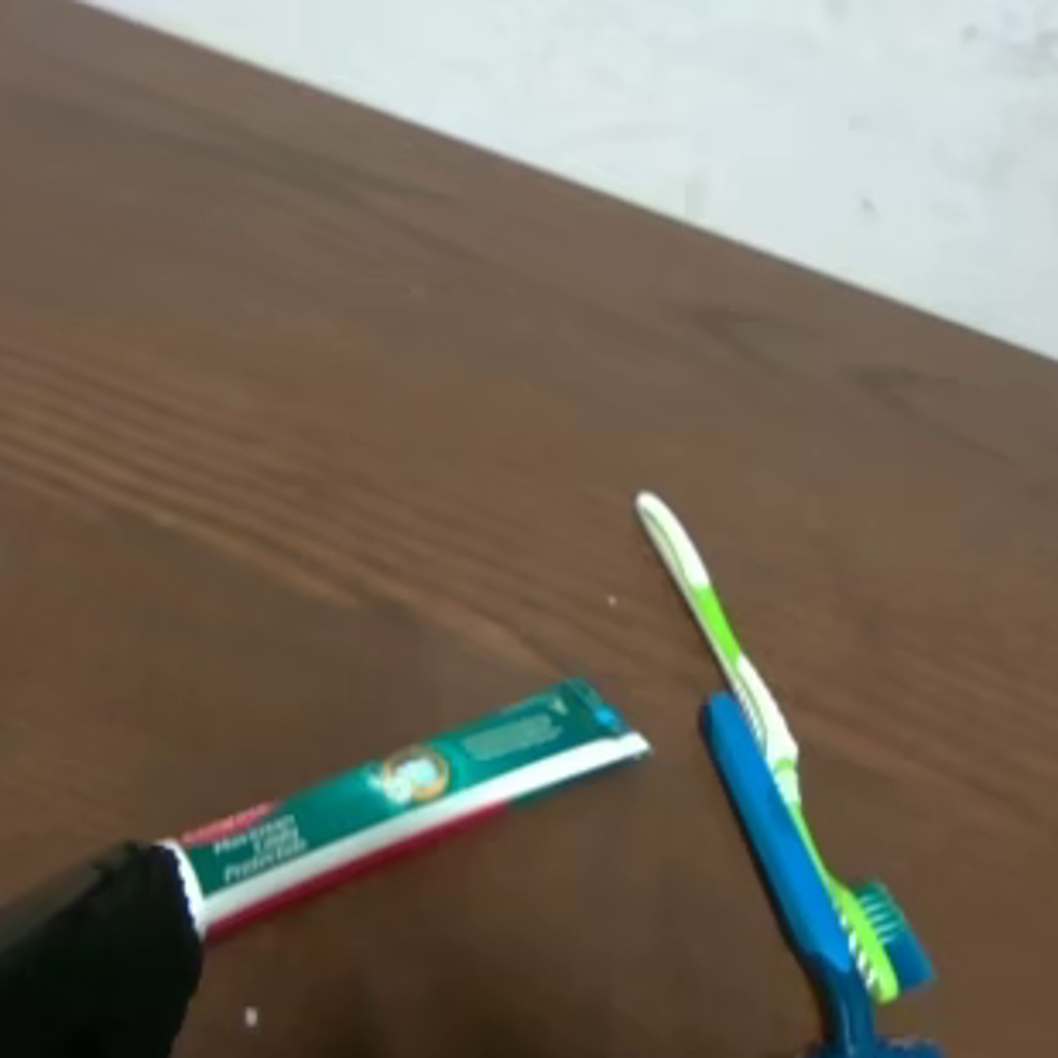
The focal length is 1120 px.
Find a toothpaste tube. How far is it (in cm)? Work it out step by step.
Pixel: (279, 854)
Edges: (389, 758), (425, 843)
Span in the image = sqrt((425 - 389)**2 + (843 - 758)**2) = 92 px
Actual span ~ 2.1 cm
Depth = focal length * actual span / span in the image = 1120 * 2.1 / 92 = 25.6 cm
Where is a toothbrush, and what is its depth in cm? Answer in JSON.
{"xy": [885, 950], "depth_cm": 27.3}
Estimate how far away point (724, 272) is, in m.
0.571
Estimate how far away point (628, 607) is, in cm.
35.5
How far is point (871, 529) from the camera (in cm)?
43.2
